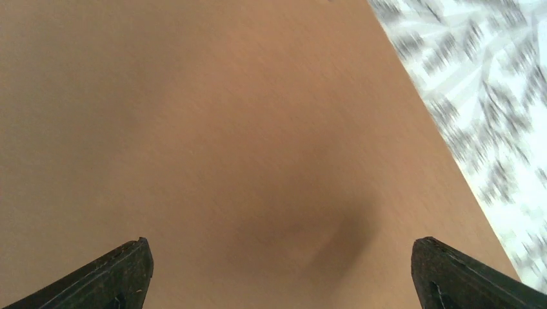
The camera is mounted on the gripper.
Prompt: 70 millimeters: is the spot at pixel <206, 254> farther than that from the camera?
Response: Yes.

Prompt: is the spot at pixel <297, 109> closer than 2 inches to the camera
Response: No.

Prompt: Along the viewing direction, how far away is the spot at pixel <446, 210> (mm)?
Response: 119 millimeters.

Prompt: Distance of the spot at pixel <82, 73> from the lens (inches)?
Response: 5.3 inches.

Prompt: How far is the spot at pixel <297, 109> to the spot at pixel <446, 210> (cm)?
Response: 7.8 centimeters.

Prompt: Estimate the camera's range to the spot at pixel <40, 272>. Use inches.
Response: 5.7 inches.

